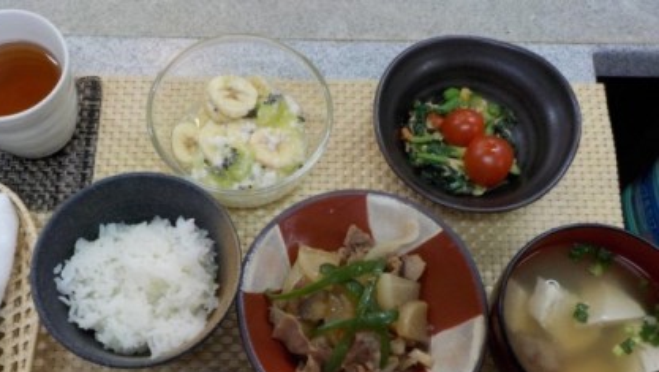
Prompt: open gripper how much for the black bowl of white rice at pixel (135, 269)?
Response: 11.8 centimeters.

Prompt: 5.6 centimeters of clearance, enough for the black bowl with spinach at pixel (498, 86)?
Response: No.

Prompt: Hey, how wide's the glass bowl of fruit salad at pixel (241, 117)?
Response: 11.4 centimeters.

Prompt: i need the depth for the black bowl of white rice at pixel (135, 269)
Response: 56.3 centimeters.

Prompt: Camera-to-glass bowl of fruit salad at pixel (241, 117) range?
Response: 62.7 centimeters.

